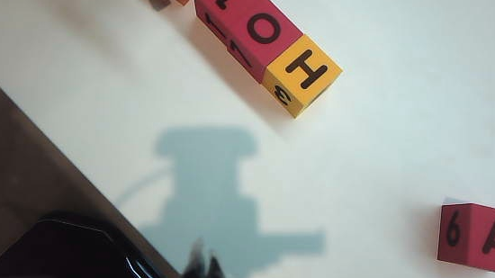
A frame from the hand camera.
width of the yellow block at [302, 72]? Report lengths in centimeters. Just the number.
6.1

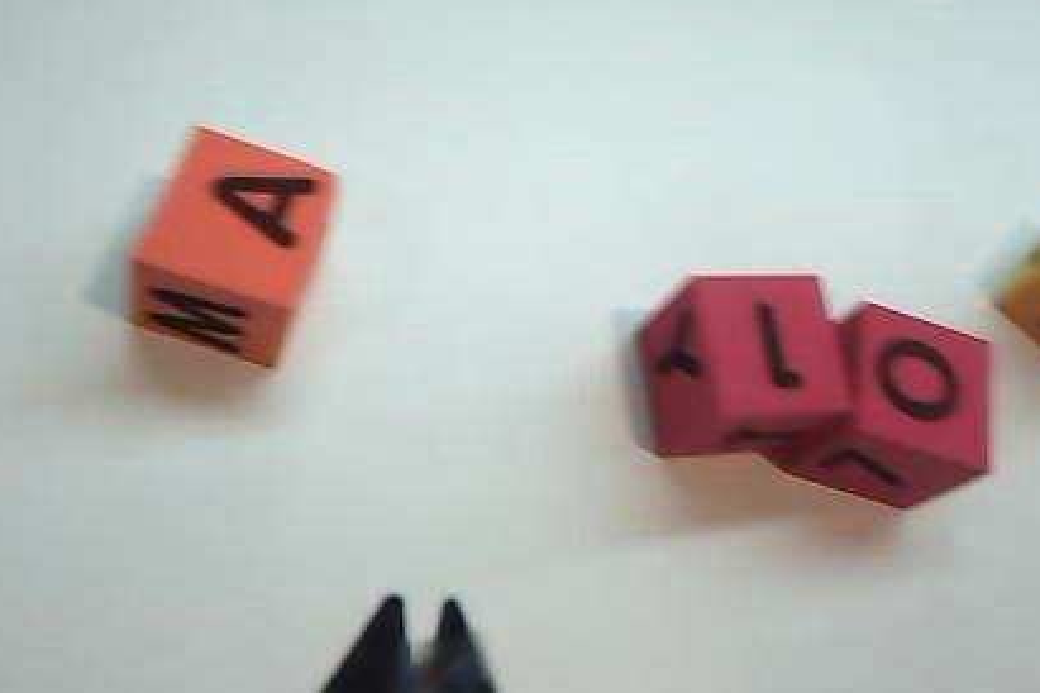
width of the orange block at [223, 256]? Report lengths in centimeters. Just the number.
5.0

